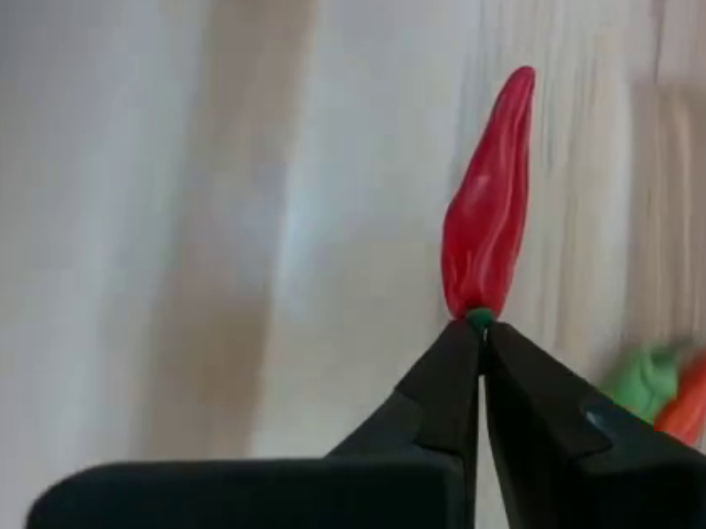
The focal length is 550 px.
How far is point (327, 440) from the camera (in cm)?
14.6
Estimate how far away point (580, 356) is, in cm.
15.4
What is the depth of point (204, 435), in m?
0.14
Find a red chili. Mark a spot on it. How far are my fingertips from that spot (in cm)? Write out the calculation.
Where the fingertips would meet: pixel (480, 350), depth ≈ 11.0 cm
Red chili: pixel (486, 213), depth ≈ 12.2 cm
Ahead = object depth - fingertip depth = 12.2 - 11.0 = 1.2 cm
Right of the fingertips ≈ 0.2 cm
Down from the fingertips ≈ -2.8 cm
Straight-line distance = √(ahead² + right² + down²) = √(1.2² + 0.2² + (-2.8)²) = 3.1 cm
